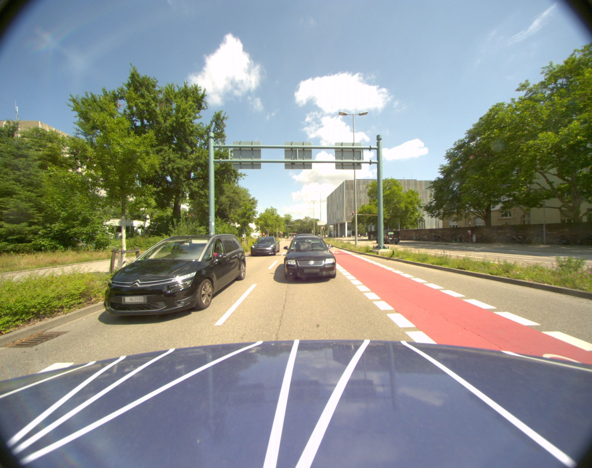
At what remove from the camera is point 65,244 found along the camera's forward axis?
43.5 feet

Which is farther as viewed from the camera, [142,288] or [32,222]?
[32,222]

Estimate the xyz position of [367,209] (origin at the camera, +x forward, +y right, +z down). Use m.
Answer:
(50.67, 17.10, -6.58)

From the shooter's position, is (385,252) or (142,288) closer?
(142,288)

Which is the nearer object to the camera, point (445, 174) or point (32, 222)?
point (32, 222)

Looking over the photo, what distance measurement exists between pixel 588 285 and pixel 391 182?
52.6 metres

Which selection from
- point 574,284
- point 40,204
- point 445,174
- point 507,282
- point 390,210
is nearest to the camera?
point 574,284

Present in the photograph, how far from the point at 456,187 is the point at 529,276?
26.8 meters

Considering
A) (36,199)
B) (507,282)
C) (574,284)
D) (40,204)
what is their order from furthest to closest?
(36,199), (40,204), (507,282), (574,284)

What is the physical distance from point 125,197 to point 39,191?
12.1m

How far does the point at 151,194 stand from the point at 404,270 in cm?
983

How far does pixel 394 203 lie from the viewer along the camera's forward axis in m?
48.8

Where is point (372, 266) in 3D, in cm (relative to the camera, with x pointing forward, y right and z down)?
(986, 358, 143)

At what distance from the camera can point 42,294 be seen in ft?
13.7

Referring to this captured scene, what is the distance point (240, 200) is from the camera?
127ft

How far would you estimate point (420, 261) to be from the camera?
916cm

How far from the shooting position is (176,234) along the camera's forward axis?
20.0 m

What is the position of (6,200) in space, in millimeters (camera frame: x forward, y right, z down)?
(11061, -15481, -1904)

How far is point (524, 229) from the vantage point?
2398 cm

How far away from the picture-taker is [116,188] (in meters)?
6.06

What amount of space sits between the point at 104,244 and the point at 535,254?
30.9 metres

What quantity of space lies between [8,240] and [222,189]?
61.0ft

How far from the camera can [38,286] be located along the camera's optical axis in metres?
4.31
